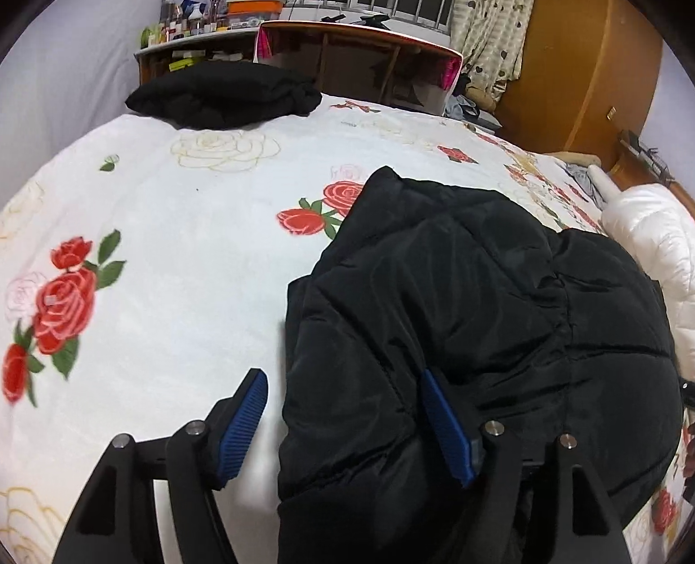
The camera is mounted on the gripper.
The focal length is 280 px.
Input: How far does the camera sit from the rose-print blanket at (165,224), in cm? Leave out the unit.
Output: 22.8
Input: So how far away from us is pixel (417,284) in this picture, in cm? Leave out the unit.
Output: 13.0
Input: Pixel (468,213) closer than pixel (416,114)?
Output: Yes
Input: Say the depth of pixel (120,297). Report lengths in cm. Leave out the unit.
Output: 16.3
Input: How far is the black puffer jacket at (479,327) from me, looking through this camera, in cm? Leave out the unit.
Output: 12.6
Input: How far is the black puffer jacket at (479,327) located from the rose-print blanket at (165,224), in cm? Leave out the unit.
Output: 27.9
